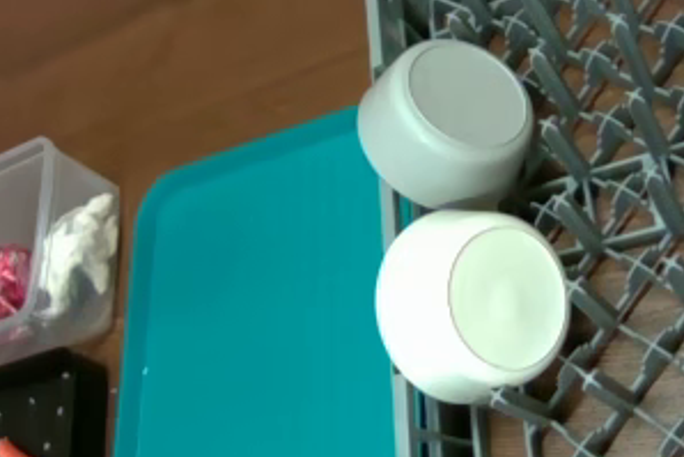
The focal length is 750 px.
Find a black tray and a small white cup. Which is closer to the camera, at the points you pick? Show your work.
Black tray: at (33, 403), depth ~ 74.4 cm
Small white cup: at (471, 276), depth ~ 40.9 cm
Depths: 40.9 < 74.4
Answer: small white cup
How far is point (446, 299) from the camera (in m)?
0.40
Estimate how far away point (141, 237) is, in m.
0.72
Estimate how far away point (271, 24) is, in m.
0.74
